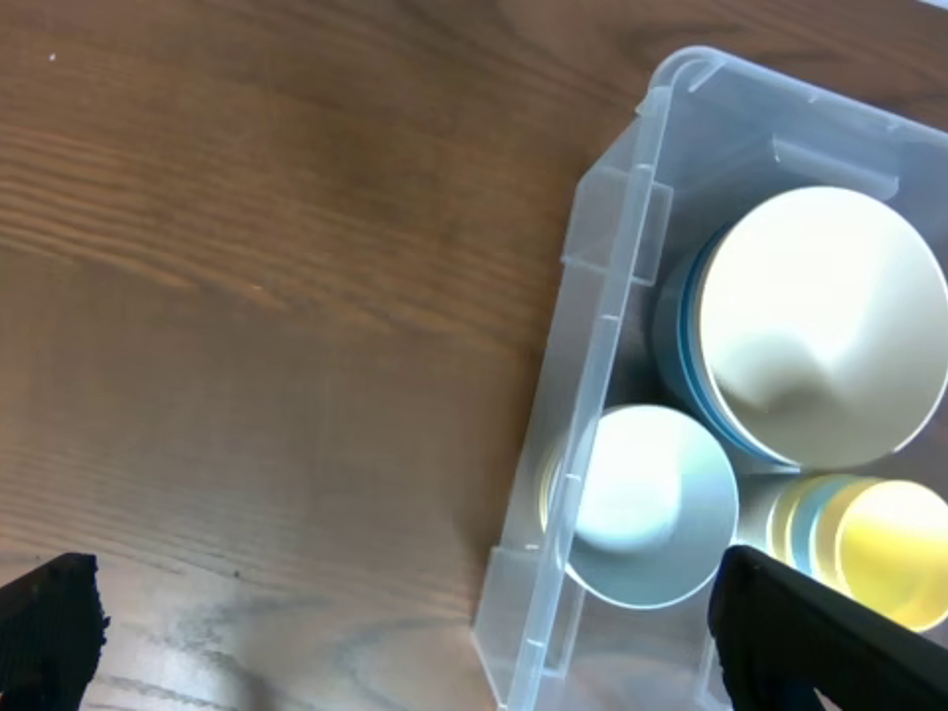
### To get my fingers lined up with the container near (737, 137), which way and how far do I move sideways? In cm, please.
Relative to the jaws, the side-to-side position of the container near (737, 137) is 21.3 centimeters to the right.

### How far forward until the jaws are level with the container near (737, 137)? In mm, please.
Only counting the approach direction, the container near (737, 137) is forward of the fingertip plane by 341 millimeters.

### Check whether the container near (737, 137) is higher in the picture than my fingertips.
Yes.

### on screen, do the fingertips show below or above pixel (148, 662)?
In the picture, the fingertips are above pixel (148, 662).

